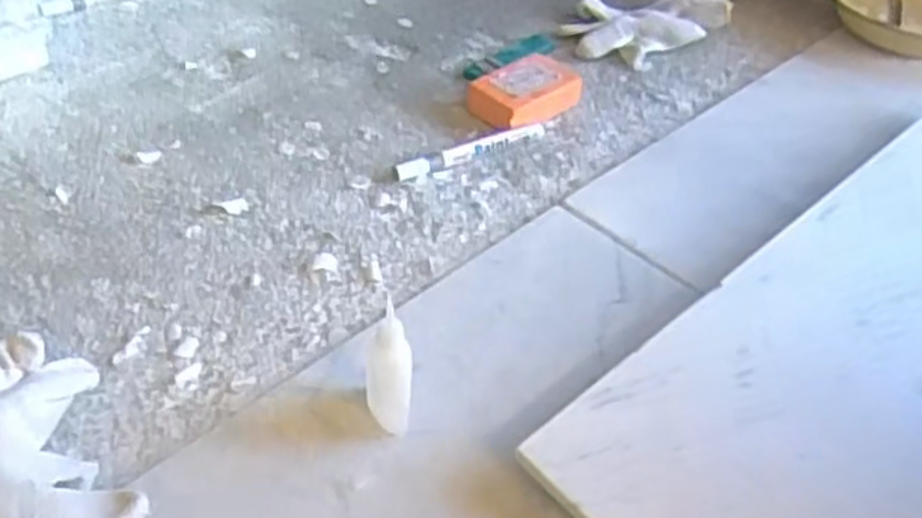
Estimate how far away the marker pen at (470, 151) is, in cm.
79.8
